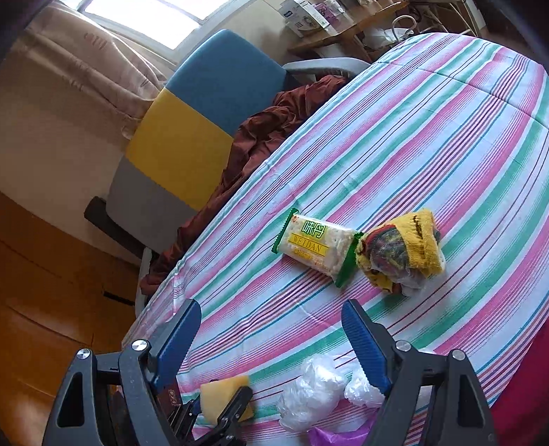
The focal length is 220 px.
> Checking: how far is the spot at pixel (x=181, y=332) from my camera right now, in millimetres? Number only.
79
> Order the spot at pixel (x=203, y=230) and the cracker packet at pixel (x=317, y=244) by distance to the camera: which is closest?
cracker packet at pixel (x=317, y=244)
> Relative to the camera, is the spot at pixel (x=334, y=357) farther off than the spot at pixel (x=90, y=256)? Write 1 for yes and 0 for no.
0
